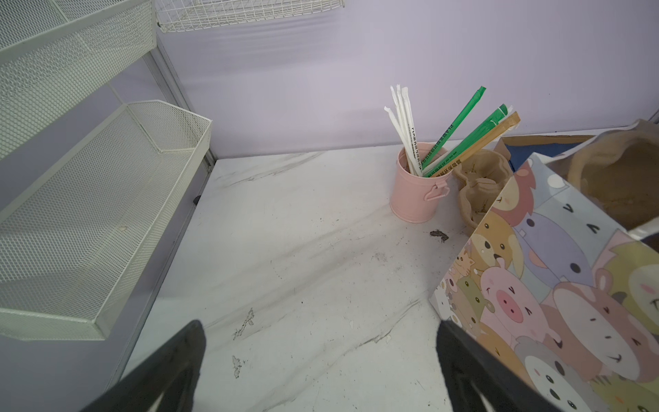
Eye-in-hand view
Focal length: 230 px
Need depth of pixel (598, 256) from the camera.
(A) 0.138 m (B) 0.215 m
A
Does pixel (553, 31) fall at a range of less than 0.21 m from the camera?
(A) Yes (B) No
B
Pixel (175, 244) is how far from the camera?
(A) 0.488 m (B) 0.273 m (C) 0.874 m (D) 1.565 m
A
Give the depth of pixel (563, 197) relative to the camera.
(A) 0.384 m (B) 0.149 m (C) 0.239 m
B
